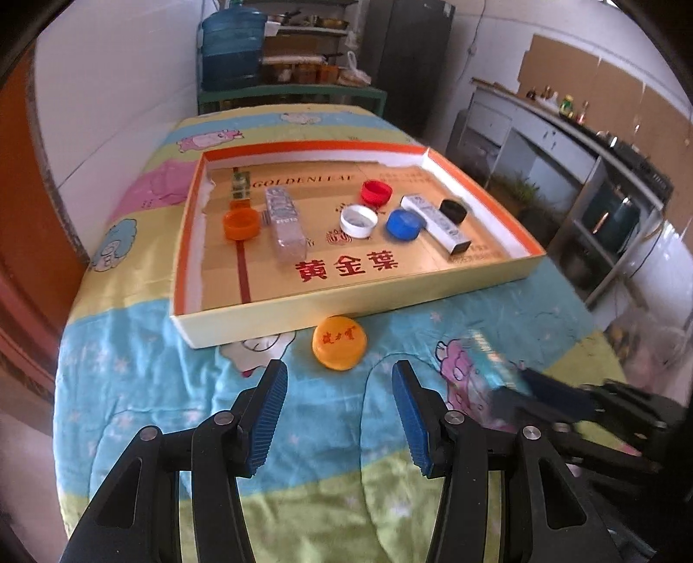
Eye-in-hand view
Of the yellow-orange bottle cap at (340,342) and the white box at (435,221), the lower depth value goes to the yellow-orange bottle cap.
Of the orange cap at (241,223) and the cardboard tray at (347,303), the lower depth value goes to the cardboard tray.
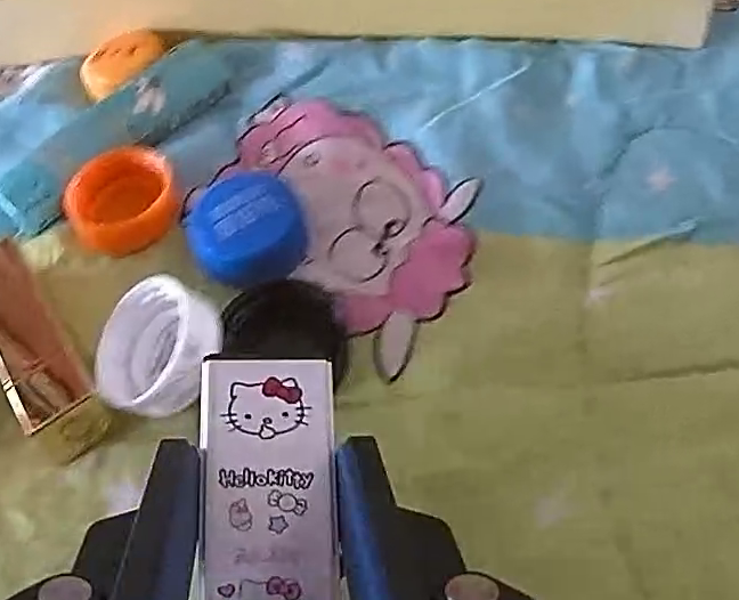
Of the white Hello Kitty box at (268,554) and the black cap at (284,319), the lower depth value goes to the white Hello Kitty box.
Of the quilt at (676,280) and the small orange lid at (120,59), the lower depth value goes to the quilt.
